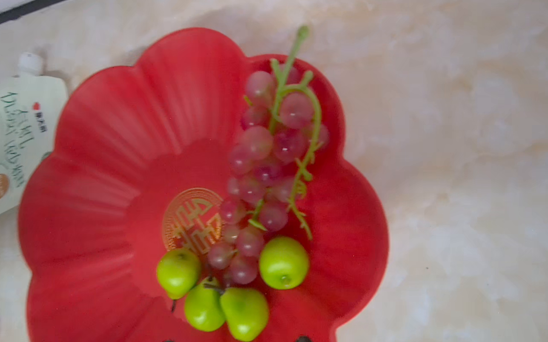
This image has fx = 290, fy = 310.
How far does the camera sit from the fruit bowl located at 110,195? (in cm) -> 22.8 centimetres
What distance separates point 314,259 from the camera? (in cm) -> 18.8 centimetres
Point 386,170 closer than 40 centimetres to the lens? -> yes
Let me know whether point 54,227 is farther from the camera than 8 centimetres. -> yes
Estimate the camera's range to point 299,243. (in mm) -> 181 millimetres
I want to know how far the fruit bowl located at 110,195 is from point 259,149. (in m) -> 0.151 metres
